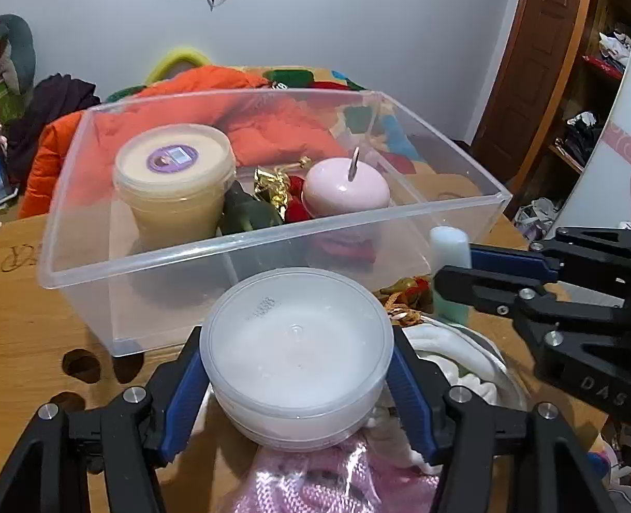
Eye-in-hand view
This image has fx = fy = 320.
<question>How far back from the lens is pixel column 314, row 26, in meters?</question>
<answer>1.423 m.</answer>
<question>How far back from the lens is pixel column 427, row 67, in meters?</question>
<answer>1.794 m.</answer>
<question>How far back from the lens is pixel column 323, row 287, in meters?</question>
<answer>0.115 m.</answer>
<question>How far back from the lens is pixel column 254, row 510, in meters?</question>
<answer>0.087 m.</answer>
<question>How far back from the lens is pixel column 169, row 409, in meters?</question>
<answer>0.069 m.</answer>
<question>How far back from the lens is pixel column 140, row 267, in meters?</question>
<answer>0.096 m.</answer>
